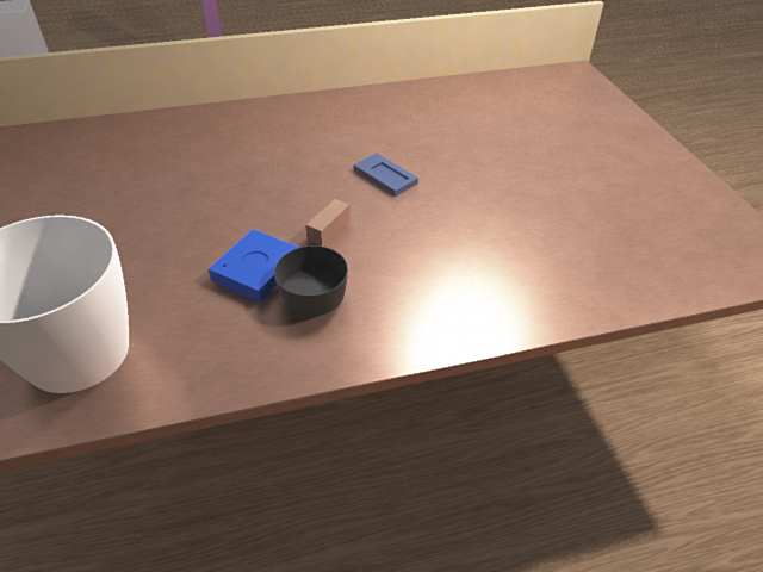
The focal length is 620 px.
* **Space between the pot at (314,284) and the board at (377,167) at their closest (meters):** 0.292 m
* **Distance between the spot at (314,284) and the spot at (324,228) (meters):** 0.136 m
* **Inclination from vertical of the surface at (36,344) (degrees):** 7°
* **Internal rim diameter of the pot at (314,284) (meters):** 0.135 m
